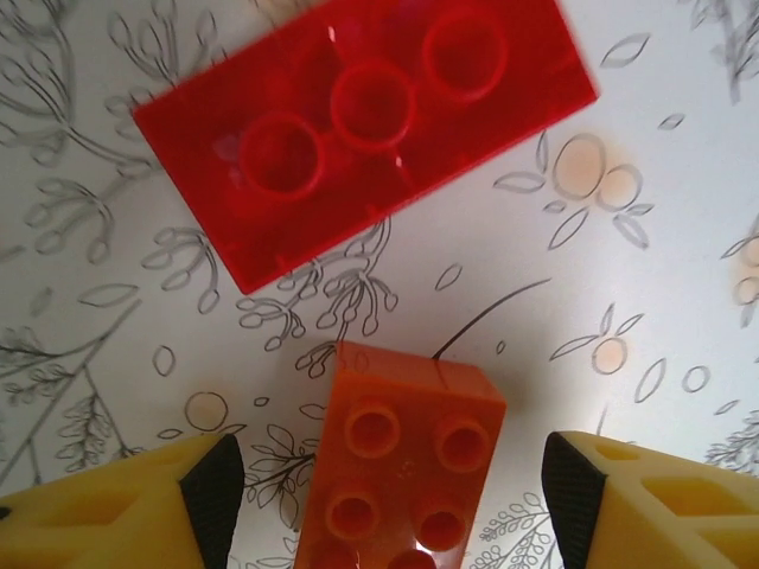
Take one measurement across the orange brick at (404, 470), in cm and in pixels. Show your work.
True size ~ 3.1 cm
Endpoints: (318, 454), (482, 486)
Apparent size = sqrt((482 - 318)**2 + (486 - 454)**2) = 167 px
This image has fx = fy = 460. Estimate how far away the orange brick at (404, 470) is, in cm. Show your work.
Depth = focal length * true size / apparent size = 460 * 3.1 / 167 = 8.5 cm
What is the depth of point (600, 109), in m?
0.094
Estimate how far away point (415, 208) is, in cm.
9.4
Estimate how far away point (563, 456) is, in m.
0.083
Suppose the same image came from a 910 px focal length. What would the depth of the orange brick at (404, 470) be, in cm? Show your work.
Depth = focal length * true size / apparent size = 910 * 3.1 / 167 = 16.9 cm
